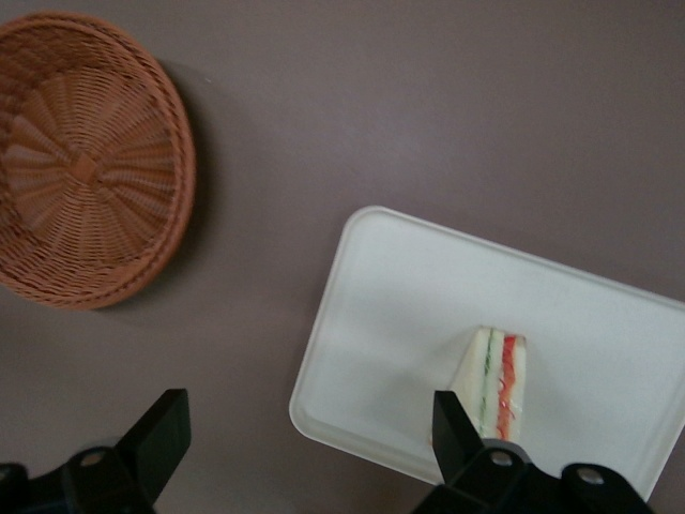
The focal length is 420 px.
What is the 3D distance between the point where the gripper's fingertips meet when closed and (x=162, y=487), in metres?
0.06

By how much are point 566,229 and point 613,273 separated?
0.06 metres

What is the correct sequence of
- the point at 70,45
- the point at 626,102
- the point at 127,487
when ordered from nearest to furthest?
the point at 127,487 → the point at 626,102 → the point at 70,45

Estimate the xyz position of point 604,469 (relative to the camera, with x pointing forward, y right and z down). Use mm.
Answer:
(95, 60, 48)

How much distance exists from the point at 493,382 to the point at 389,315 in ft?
0.40

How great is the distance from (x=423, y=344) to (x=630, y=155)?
27.0cm

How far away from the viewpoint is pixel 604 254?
1.325 feet

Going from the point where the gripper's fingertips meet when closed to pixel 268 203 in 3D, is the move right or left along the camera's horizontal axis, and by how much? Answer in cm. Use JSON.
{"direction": "left", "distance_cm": 7.1}

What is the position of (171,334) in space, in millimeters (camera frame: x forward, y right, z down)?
(479, -201, 83)

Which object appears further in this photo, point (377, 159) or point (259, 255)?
point (259, 255)

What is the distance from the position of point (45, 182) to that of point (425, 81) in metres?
0.43

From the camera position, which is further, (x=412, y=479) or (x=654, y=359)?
(x=412, y=479)

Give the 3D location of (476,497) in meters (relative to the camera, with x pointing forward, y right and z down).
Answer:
(0.086, 0.028, 0.049)

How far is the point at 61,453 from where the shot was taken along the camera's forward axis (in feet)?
1.70

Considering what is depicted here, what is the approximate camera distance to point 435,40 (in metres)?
0.40

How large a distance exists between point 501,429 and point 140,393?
0.40 m

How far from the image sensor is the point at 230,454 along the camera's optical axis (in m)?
0.49

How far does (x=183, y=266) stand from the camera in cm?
46.6

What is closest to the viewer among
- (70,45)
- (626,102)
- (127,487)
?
(127,487)

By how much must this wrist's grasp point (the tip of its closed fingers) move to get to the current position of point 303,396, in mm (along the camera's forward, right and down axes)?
(300, -35, 97)

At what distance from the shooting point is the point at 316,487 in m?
0.48

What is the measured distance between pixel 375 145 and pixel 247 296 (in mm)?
212

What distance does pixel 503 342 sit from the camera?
1.368 feet

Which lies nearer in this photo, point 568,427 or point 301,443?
point 568,427

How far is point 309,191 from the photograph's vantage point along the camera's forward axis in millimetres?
437

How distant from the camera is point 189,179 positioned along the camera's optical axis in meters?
0.39

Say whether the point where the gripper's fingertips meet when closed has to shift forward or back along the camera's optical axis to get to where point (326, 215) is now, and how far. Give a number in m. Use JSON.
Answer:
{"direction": "forward", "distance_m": 0.274}
